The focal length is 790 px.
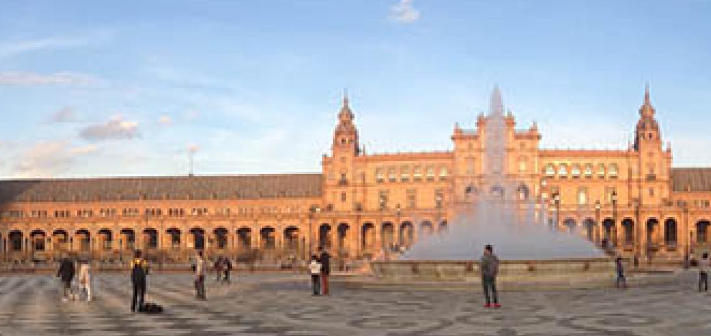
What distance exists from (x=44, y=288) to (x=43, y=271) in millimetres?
28014

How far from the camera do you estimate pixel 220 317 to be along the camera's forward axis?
18422 millimetres

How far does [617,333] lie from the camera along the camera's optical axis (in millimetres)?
13517

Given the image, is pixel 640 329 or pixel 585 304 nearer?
pixel 640 329

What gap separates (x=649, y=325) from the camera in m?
14.7

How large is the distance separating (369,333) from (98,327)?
597 cm

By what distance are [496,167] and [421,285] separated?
113 feet

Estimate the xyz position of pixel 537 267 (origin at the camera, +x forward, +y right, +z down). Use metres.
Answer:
(26.59, 6.19, 3.39)

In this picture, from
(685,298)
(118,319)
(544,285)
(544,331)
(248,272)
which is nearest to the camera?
(544,331)

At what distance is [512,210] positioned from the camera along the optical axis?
42.8 m

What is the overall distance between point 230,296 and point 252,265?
30732 millimetres

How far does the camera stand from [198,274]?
2394 centimetres

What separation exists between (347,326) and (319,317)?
2110 millimetres

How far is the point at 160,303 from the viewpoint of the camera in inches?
913

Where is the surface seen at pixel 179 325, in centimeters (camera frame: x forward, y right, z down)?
(1674, -362, 327)

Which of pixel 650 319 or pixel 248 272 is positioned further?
pixel 248 272

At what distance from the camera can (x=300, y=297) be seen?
24.2 m

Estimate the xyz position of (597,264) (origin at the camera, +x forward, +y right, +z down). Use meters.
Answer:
(28.05, 8.76, 3.48)

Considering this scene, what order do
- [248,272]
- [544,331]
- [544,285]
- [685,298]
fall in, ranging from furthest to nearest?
[248,272], [544,285], [685,298], [544,331]

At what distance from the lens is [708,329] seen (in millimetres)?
14102

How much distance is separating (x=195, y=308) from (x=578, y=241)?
65.3 ft

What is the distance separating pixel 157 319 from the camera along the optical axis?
18321 mm

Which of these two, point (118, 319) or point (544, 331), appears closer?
point (544, 331)
